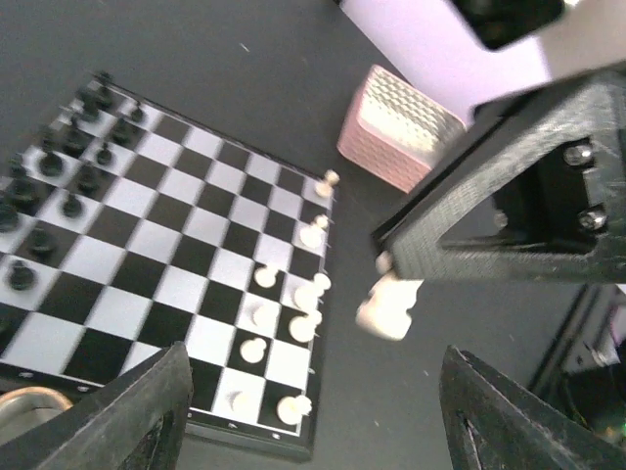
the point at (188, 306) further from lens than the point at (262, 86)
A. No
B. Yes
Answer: A
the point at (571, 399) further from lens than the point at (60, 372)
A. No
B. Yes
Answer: B
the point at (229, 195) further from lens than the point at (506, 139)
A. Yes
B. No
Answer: A
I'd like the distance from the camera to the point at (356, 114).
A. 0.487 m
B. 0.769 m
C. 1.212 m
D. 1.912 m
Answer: A
